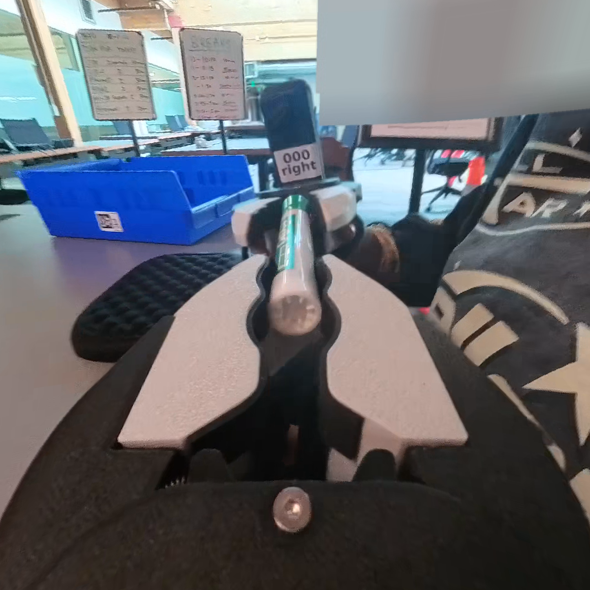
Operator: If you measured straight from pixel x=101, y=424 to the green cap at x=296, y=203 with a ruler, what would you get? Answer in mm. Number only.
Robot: 147
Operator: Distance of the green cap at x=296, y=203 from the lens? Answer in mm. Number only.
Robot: 185
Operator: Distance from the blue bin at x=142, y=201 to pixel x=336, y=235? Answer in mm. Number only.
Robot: 346
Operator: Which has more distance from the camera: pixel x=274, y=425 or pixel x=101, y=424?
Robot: pixel x=274, y=425
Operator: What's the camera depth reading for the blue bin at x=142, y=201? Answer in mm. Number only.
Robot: 440
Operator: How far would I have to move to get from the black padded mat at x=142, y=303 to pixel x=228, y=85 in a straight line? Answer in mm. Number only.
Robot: 1438
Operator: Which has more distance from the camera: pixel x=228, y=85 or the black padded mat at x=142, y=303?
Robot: pixel x=228, y=85
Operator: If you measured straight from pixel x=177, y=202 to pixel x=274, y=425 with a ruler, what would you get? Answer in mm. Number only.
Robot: 336
